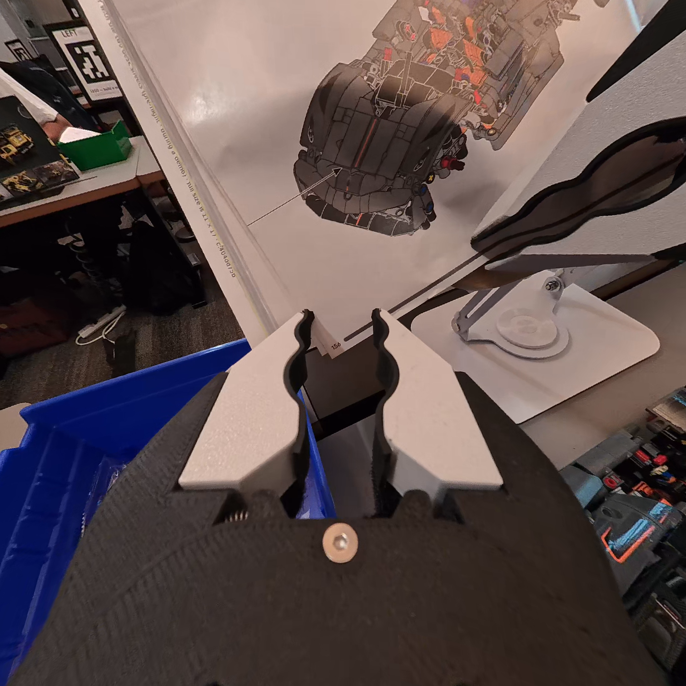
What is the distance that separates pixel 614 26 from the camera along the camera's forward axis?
15.4 centimetres

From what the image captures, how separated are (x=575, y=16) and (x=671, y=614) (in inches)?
11.33

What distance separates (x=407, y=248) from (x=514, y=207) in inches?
2.00

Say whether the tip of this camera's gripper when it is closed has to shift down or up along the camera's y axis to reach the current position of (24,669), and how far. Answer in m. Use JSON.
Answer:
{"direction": "down", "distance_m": 0.061}

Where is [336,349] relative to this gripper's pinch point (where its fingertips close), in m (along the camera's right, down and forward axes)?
(-0.004, 0.019, 0.002)

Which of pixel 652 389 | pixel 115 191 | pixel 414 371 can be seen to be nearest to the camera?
pixel 414 371

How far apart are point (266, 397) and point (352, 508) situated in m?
0.205

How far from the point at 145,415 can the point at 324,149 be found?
0.263 m

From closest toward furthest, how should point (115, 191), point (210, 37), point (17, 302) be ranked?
1. point (210, 37)
2. point (115, 191)
3. point (17, 302)

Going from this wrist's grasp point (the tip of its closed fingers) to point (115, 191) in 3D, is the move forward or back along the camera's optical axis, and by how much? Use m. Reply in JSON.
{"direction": "forward", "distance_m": 0.909}

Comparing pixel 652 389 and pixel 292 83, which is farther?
pixel 652 389

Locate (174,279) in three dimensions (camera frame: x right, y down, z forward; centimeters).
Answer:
(-90.9, -34.4, 155.4)

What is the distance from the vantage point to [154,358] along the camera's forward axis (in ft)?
4.636

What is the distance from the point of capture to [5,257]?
1.324 m

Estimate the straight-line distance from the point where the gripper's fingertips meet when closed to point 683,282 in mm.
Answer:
478

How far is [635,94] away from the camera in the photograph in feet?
0.325

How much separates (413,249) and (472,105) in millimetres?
75

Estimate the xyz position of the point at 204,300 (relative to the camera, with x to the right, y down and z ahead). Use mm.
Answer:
(-781, -240, 1628)

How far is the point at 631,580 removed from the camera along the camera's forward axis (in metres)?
0.133

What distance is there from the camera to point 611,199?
0.148m

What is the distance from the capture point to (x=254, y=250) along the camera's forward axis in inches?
5.75

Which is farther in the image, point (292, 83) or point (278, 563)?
point (292, 83)

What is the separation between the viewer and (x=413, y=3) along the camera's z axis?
0.447 ft

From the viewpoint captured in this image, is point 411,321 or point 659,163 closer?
point 659,163

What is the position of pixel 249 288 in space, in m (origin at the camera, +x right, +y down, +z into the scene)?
(-0.050, -0.029, 0.153)

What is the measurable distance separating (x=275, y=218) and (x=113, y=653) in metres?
0.149

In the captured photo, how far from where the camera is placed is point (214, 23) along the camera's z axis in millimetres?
131
